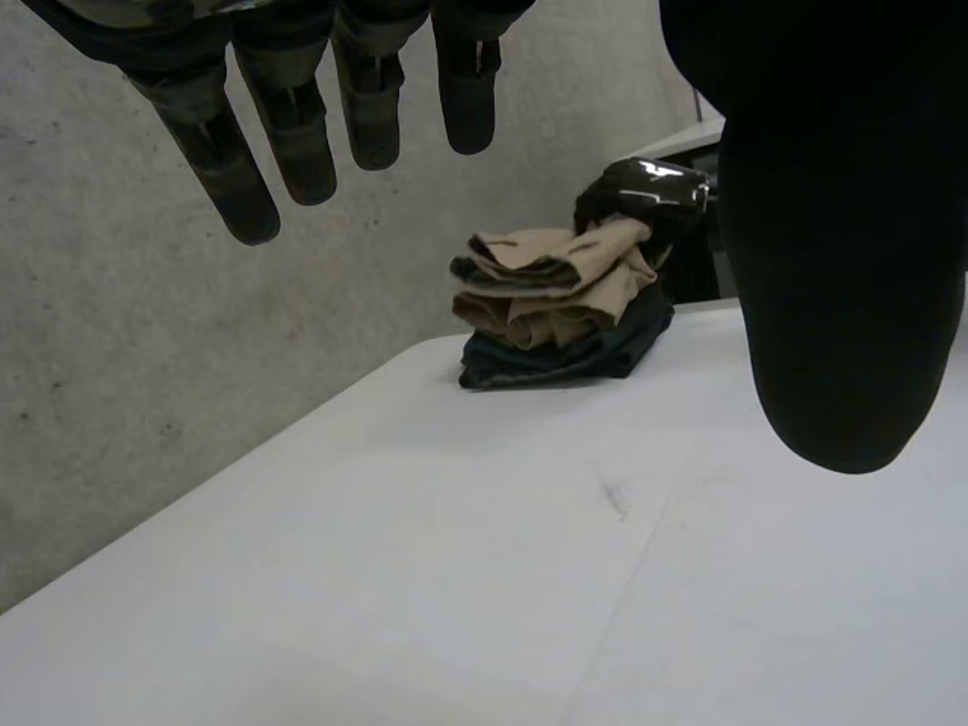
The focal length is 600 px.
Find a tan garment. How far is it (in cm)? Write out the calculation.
Pixel: (533, 263)
Edge pixels: (454, 273), (626, 253)
Apparent size = sqrt((626 - 454)**2 + (273 - 253)**2) = 173 px
Physical size ~ 18.0 cm
Distance = focal length * physical size / apparent size = 600 * 18.0 / 173 = 62.4 cm
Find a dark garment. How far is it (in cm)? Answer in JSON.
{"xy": [613, 351], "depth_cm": 57.6}
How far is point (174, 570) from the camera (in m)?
0.499
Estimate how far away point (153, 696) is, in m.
0.356
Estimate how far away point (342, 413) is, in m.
0.766
